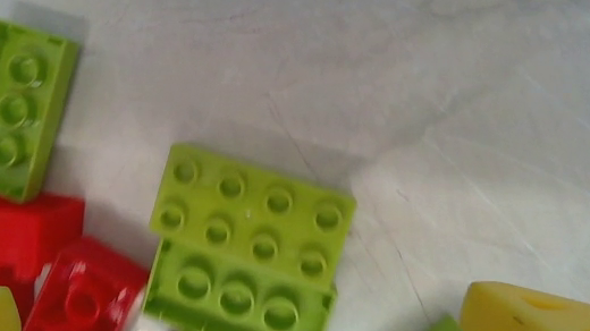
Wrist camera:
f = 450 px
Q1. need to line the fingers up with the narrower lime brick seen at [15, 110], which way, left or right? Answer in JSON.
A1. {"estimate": "left"}

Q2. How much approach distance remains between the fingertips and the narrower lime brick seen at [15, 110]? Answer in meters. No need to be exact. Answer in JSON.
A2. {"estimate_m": 0.09}

